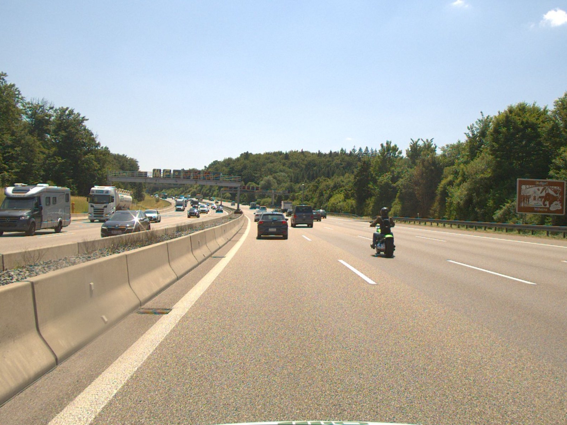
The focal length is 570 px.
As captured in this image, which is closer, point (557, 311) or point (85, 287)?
point (85, 287)

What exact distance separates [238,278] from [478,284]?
17.0 ft

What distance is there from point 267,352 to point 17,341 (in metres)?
2.46

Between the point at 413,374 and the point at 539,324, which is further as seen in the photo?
the point at 539,324

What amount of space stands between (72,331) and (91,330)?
487 mm

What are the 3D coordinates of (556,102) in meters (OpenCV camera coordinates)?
(29.99, -11.50, 62.32)

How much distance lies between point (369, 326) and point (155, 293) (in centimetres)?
420

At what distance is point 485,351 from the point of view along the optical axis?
6.27 meters

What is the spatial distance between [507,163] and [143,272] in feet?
172

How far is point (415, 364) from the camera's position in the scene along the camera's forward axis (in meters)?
5.70

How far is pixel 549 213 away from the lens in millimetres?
45977

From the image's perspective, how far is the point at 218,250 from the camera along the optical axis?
21237 mm

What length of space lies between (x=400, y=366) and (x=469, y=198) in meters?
62.8

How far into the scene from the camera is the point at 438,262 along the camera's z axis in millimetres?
17149

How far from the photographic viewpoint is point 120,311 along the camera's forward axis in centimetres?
791

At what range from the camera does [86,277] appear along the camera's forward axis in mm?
7110

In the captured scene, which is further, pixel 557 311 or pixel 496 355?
pixel 557 311

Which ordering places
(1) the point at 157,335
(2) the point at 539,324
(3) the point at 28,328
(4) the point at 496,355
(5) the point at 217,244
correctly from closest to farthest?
(3) the point at 28,328 < (4) the point at 496,355 < (1) the point at 157,335 < (2) the point at 539,324 < (5) the point at 217,244

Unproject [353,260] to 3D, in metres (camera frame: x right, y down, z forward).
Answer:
(2.16, 1.41, 17.60)

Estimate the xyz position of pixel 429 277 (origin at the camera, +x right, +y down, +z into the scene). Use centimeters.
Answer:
(343, 145, 1340)

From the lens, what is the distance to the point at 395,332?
7.27m

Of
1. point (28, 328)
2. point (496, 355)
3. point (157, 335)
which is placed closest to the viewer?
point (28, 328)

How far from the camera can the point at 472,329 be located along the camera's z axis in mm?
7495
